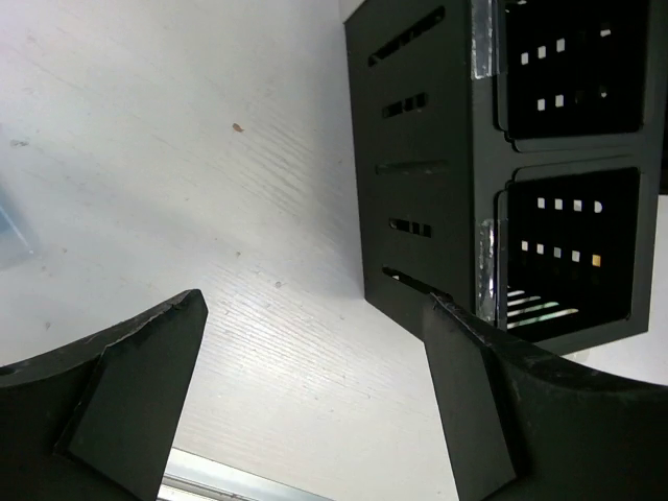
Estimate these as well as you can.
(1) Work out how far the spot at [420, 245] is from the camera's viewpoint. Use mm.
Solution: Approximately 216 millimeters
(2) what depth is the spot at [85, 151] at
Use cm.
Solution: Approximately 23.5 centimeters
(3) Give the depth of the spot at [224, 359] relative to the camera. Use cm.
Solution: Approximately 28.1 centimeters
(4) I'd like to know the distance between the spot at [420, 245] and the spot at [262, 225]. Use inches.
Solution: Approximately 4.3 inches
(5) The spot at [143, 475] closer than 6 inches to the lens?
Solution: Yes
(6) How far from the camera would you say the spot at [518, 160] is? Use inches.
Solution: Approximately 6.7 inches
